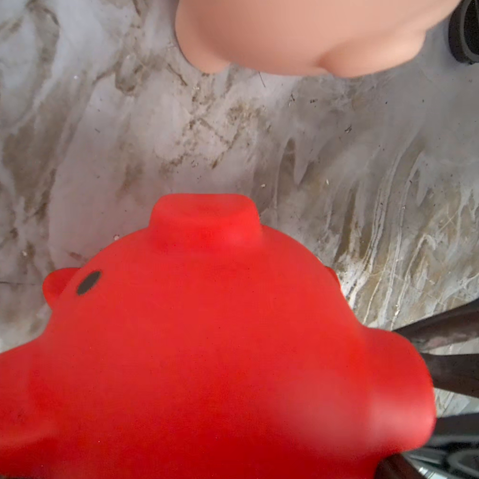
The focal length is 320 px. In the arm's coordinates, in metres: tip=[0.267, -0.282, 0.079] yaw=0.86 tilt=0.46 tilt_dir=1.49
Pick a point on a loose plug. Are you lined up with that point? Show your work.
Loose plug: pixel (473, 26)
Spot straight below the gripper: (156, 352)
Offset right in the image ≈ 0.186 m
Offset up in the image ≈ 0.158 m
Image right, in the arm's axes = (cos(yaw), sin(yaw)) = (cos(0.86), sin(0.86)) = (0.652, 0.758)
Image up, in the arm's axes = (-sin(yaw), cos(yaw)) = (-0.758, 0.652)
Move = offset right × image right + offset up × image up = 0.186 × (0.652, 0.758) + 0.158 × (-0.758, 0.652) = (0.002, 0.244) m
New position = tip + move = (0.267, -0.282) + (0.002, 0.244) = (0.269, -0.038) m
Distance to move = √(0.002² + 0.244²) = 0.244 m
Lined up (within 0.02 m)? 0.244 ≥ 0.02, so no
